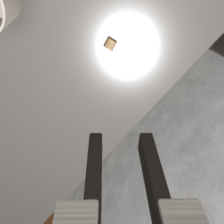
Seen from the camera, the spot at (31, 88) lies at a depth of 0.394m.
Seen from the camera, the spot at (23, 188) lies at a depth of 0.586m.
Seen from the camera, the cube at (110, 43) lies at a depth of 0.333m.
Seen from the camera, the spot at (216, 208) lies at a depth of 0.447m.
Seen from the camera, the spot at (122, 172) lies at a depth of 0.852m.
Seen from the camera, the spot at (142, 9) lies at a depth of 0.322m.
